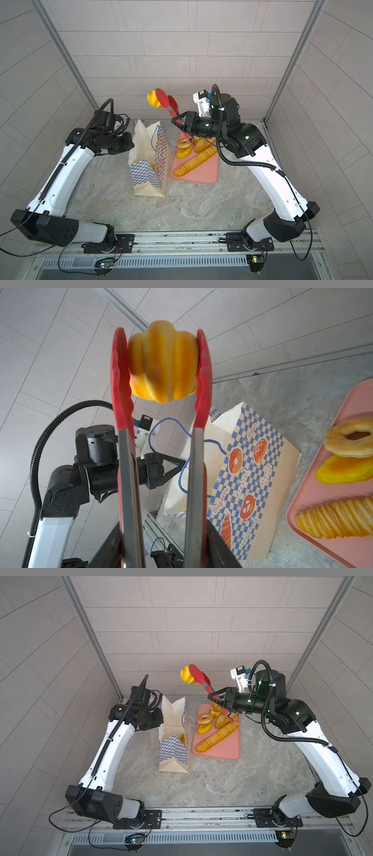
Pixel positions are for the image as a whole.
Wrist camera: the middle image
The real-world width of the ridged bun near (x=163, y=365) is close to 54 millimetres.
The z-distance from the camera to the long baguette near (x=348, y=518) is 305 millimetres.
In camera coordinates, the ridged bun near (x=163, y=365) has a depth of 117 millimetres.
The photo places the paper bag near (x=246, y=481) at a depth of 330 millimetres.
